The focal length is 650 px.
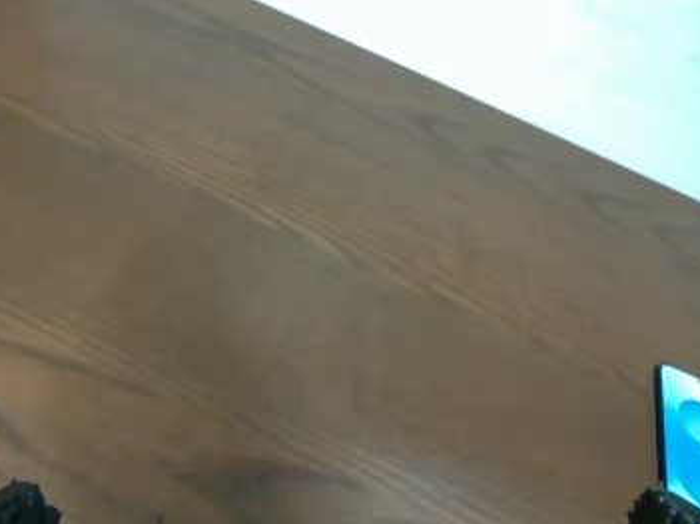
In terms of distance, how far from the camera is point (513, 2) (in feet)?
2.338

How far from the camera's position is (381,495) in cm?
39.4

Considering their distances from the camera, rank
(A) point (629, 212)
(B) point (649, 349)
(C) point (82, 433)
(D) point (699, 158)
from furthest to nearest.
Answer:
(D) point (699, 158) → (A) point (629, 212) → (B) point (649, 349) → (C) point (82, 433)

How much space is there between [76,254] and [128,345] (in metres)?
0.085

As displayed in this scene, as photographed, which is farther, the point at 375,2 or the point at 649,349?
the point at 375,2

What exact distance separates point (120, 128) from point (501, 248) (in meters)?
0.352

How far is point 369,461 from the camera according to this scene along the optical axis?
16.07 inches

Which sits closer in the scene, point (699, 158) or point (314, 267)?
point (314, 267)

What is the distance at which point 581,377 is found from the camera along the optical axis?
0.517 m

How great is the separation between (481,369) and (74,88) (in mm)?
420

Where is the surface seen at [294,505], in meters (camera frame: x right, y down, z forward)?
(-0.033, 0.143, 0.373)

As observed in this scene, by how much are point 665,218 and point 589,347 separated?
0.264 m

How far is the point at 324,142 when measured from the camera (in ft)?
2.060

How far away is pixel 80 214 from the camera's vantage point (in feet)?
1.555

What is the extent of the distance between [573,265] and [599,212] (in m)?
0.109

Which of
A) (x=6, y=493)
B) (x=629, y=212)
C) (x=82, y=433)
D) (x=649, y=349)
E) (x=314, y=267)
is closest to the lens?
(x=6, y=493)

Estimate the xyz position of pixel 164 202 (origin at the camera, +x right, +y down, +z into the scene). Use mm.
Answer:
(-145, -46, 508)

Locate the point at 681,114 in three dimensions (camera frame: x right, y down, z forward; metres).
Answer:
(0.370, -0.165, 0.733)

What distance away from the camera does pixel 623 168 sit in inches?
30.53

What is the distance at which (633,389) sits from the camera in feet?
1.727

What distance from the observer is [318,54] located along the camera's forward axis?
0.737 meters

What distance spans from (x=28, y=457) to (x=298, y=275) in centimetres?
22.5

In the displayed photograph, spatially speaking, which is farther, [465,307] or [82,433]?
[465,307]
